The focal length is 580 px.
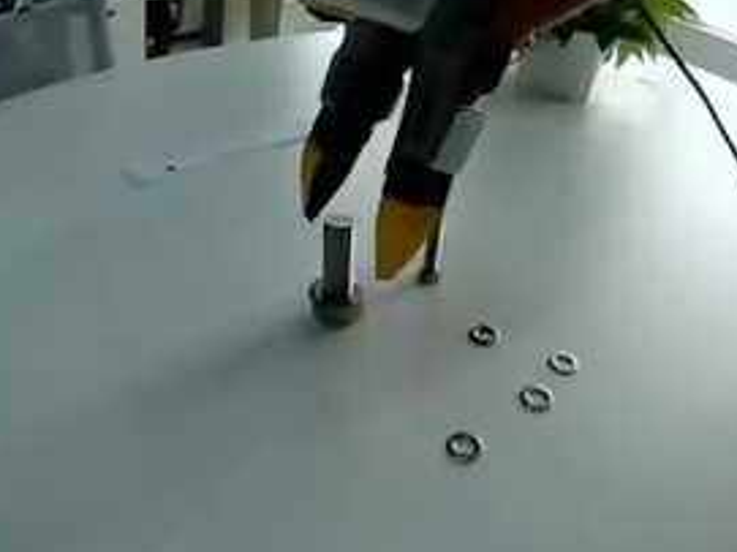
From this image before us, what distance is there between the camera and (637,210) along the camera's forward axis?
1.813 feet

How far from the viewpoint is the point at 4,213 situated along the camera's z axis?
0.486 meters

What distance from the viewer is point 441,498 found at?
249 mm

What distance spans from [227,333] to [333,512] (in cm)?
14.4

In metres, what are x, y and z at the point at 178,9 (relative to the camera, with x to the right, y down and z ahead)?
(-1.138, -1.591, 3.012)

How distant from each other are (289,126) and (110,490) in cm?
52.3

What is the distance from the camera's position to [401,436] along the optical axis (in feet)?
0.924

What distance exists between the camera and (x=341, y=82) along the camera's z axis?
0.963 ft

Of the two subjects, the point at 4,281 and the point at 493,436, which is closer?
the point at 493,436

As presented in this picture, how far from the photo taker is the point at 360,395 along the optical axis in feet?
1.003

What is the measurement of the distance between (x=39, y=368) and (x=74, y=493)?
104mm

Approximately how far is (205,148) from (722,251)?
21.86 inches

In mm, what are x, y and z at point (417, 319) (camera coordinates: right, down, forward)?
(31, 28, 366)

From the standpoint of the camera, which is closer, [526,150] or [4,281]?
[4,281]

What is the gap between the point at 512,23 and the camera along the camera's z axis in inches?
9.50

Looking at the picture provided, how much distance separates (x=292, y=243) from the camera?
0.441m

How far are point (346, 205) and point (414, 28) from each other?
281 mm

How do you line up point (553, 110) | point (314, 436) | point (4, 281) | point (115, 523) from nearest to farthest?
point (115, 523) → point (314, 436) → point (4, 281) → point (553, 110)

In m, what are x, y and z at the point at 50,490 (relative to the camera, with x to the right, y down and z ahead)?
(-0.159, 0.097, 0.237)

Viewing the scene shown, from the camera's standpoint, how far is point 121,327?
0.345m

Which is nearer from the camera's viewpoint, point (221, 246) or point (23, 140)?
point (221, 246)

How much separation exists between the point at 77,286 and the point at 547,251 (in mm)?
367

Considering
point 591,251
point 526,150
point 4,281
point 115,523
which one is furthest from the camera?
point 526,150
